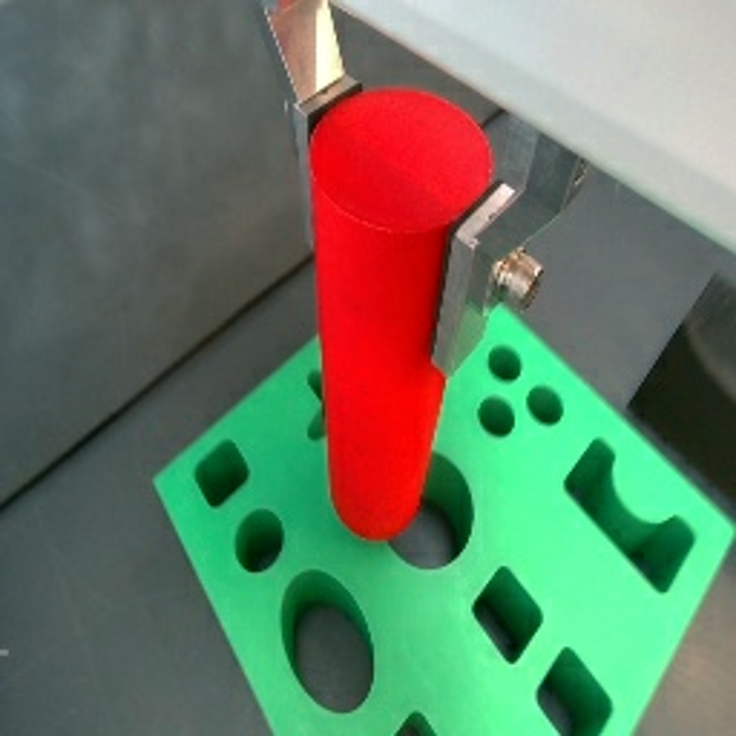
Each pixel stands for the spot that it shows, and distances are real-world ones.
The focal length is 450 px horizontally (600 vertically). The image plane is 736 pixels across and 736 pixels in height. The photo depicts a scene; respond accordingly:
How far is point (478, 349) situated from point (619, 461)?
0.312 ft

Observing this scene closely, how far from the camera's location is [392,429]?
16.0 cm

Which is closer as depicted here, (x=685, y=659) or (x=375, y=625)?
(x=375, y=625)

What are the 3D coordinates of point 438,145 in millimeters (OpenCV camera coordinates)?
(22, -47, 124)

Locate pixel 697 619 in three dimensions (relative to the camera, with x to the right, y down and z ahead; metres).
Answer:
(0.201, 0.111, 0.266)

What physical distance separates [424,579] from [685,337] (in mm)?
199

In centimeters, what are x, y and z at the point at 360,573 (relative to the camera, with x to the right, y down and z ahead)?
(0.1, 7.9, 23.3)

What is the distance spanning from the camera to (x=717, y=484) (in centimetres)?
29.9

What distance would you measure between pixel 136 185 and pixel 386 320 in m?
0.275

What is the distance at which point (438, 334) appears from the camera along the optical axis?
0.433 ft

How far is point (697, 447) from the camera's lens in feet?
0.982

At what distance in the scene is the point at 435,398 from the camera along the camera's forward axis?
16.3cm

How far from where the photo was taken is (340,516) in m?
0.226

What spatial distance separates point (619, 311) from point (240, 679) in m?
0.352

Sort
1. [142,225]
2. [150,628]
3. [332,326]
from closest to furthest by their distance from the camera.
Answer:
[332,326], [150,628], [142,225]

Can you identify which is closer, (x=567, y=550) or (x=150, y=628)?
(x=567, y=550)

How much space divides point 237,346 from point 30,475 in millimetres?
156

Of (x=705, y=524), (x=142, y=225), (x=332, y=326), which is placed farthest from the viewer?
(x=142, y=225)

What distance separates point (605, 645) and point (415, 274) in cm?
18.5

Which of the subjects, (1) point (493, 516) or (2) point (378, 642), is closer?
(2) point (378, 642)

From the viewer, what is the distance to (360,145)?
124 mm

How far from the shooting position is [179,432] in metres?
0.329

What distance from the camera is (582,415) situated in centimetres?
27.2
